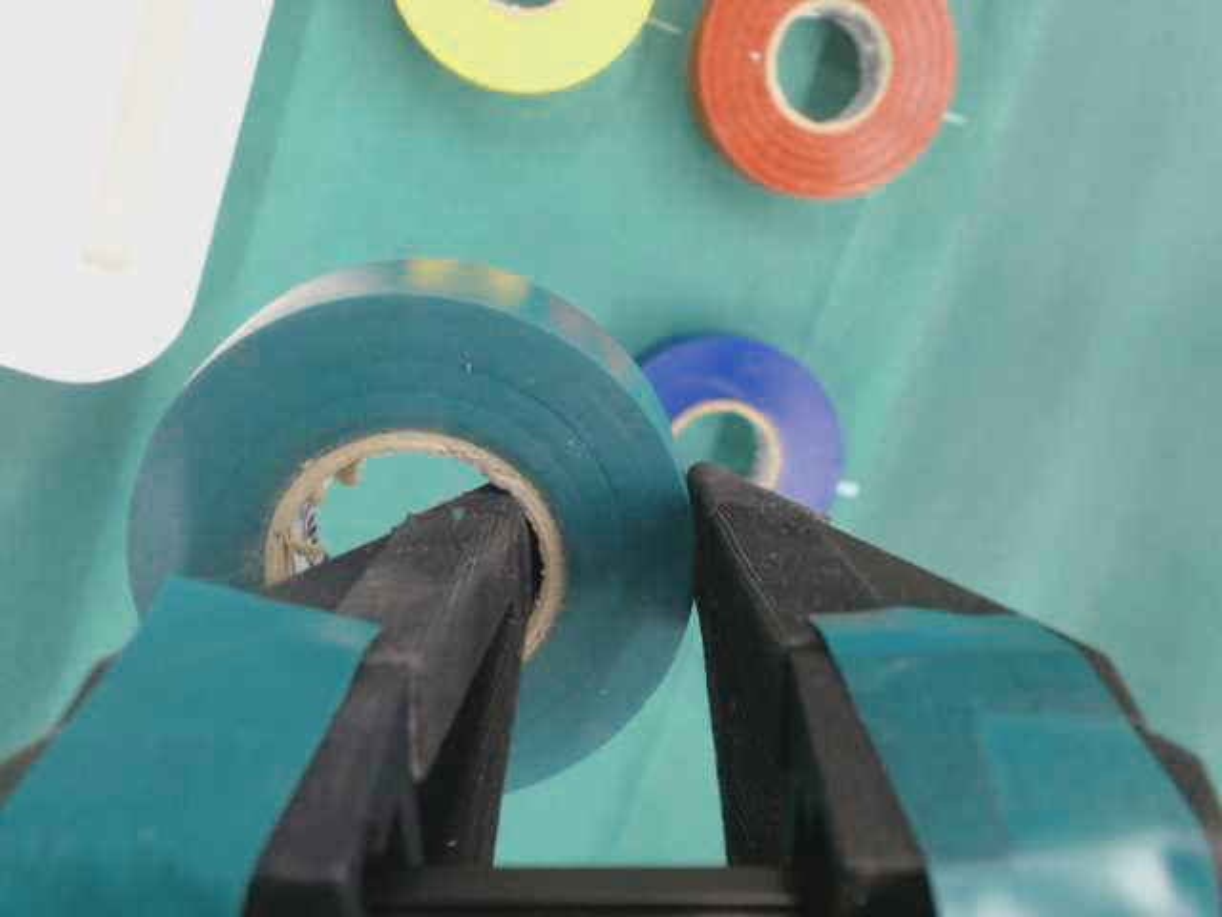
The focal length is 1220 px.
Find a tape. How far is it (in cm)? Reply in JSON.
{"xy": [791, 153], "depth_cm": 35.3}
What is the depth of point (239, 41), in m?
0.32
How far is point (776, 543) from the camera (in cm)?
11.7
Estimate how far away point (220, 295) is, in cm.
36.0
